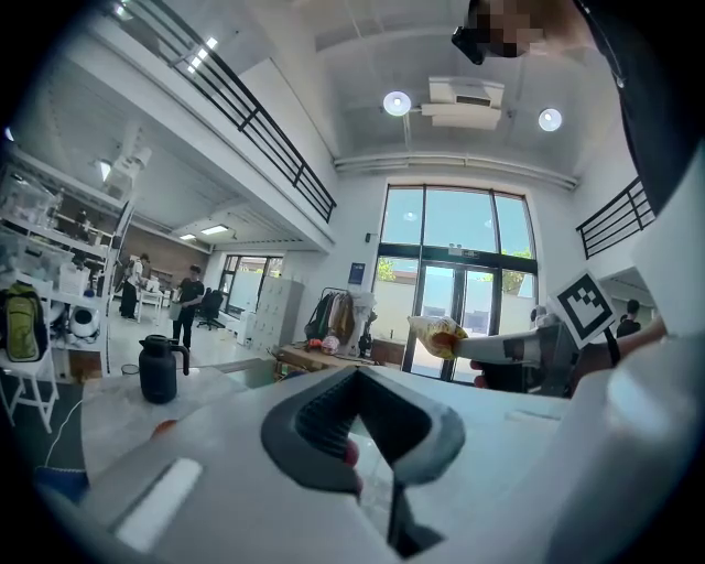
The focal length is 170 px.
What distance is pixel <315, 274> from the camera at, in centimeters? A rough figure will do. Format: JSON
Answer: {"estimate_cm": 371}
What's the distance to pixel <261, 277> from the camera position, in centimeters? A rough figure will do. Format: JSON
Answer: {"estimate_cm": 456}
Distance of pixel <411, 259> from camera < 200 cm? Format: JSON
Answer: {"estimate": false}
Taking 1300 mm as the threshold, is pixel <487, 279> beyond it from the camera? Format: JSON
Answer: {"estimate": true}
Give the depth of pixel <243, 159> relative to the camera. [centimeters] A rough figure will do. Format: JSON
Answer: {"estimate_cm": 146}
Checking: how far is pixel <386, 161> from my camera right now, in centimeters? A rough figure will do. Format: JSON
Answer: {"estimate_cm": 334}
